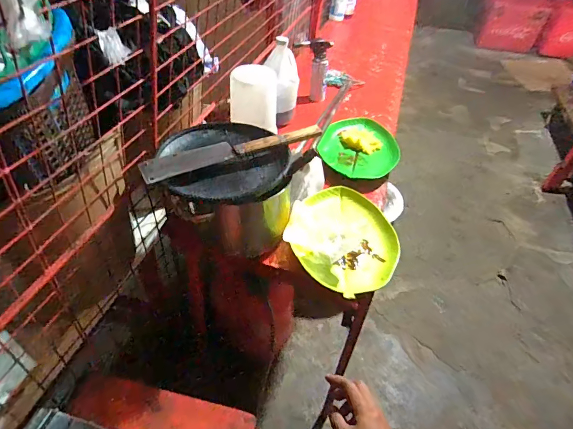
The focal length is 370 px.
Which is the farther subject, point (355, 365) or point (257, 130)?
point (355, 365)

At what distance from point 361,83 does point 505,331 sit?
1416 mm

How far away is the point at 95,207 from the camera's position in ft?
2.309

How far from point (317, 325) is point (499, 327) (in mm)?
949

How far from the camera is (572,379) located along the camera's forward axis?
1.575 m

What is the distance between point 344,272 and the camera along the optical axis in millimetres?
864

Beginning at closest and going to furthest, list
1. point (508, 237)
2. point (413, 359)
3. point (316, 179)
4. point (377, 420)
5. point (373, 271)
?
point (377, 420) → point (373, 271) → point (316, 179) → point (413, 359) → point (508, 237)

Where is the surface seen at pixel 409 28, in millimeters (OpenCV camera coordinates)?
(835, -1269, 2491)

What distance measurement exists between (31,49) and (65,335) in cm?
56.1

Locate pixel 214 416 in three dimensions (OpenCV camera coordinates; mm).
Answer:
(-157, 442, 800)

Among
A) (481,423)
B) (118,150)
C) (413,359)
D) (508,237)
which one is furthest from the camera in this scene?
(508,237)

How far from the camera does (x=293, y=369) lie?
1.532 metres

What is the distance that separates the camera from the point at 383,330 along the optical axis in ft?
5.517

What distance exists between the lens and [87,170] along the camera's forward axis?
646 millimetres

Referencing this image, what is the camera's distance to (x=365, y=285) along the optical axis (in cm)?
83.0

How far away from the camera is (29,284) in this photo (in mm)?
603

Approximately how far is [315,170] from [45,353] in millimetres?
772

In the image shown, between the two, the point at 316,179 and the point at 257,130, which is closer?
the point at 257,130

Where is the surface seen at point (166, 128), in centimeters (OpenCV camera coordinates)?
(-28.5, -20.6, 86.9)

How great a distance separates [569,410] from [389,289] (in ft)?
2.784

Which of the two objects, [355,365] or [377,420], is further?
[355,365]

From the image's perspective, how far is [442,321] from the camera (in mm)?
1819

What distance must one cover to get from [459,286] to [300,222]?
1.453m
